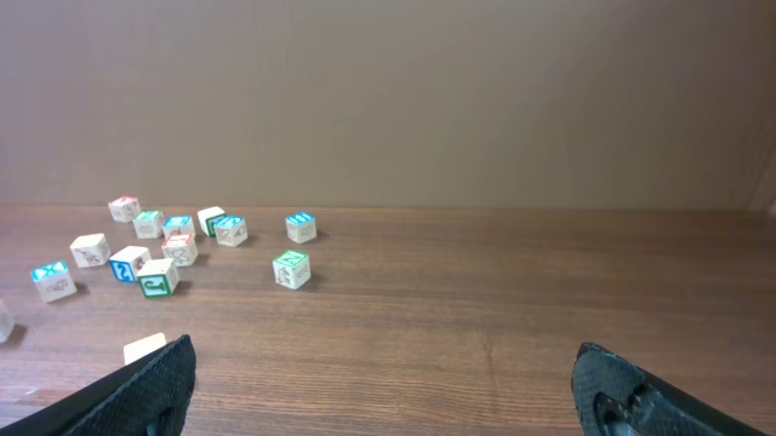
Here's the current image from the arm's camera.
To grasp the pale cube seen at x=292, y=262, the gripper must open about 4.0 centimetres.
The camera's distance to the pale cube seen at x=292, y=262 comes out to 42.8 centimetres.
